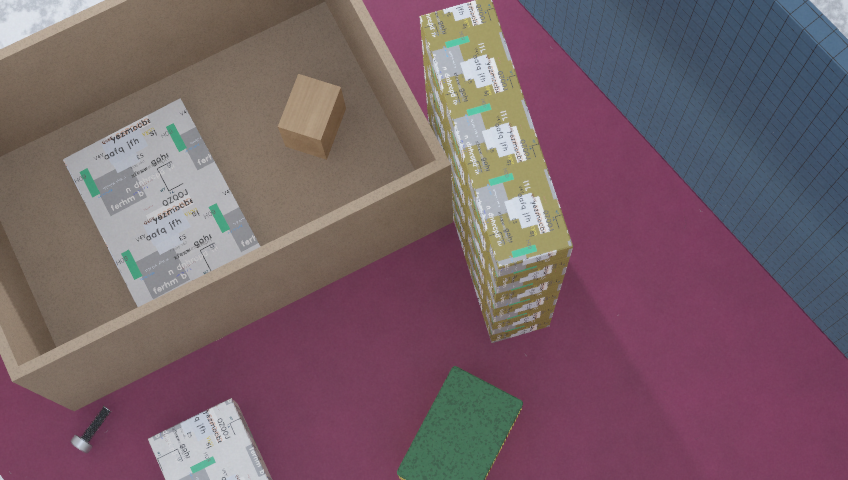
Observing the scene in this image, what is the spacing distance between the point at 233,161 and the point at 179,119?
63mm

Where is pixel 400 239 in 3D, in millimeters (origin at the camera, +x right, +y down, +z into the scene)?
(-21, 0, 1207)

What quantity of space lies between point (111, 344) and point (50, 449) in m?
0.178

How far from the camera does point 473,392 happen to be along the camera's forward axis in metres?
1.162

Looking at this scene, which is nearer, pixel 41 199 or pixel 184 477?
pixel 184 477

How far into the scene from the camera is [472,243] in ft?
3.608

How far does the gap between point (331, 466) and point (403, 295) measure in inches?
6.51

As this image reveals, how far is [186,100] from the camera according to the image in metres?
1.275

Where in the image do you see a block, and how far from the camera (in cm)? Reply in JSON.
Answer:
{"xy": [312, 116], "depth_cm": 120.9}

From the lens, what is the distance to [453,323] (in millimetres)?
1216

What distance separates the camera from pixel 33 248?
1243 mm

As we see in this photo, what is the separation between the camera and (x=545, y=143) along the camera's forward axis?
4.123ft

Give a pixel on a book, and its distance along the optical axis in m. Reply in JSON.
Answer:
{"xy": [160, 203], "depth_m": 1.237}

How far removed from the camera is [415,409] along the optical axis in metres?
1.197

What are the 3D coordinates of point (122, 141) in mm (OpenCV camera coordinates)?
(-279, -91, 1253)

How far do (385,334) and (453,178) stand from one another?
18.5 cm

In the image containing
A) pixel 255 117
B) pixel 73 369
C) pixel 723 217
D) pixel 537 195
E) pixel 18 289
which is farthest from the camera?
pixel 723 217

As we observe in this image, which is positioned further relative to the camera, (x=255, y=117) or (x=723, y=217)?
(x=723, y=217)

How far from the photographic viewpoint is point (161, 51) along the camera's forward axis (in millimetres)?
1231
